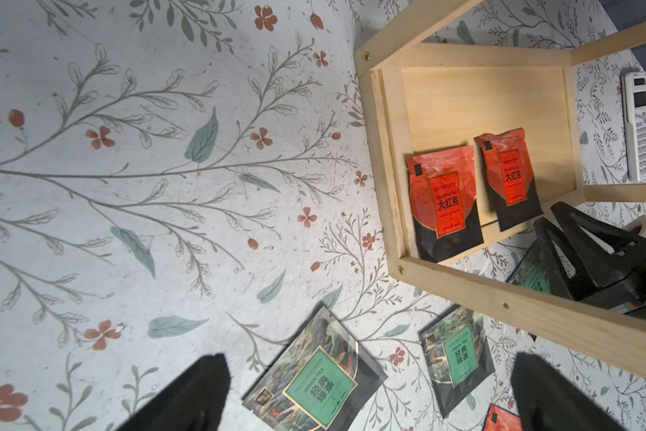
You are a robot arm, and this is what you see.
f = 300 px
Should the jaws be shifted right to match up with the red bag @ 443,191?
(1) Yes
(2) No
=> 1
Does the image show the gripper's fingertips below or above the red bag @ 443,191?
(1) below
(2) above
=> 1
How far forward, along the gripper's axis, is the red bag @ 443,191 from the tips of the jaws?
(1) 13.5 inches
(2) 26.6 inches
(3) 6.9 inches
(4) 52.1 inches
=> 3
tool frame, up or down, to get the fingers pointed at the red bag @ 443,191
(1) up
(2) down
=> 2
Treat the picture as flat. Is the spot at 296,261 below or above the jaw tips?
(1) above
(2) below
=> 1
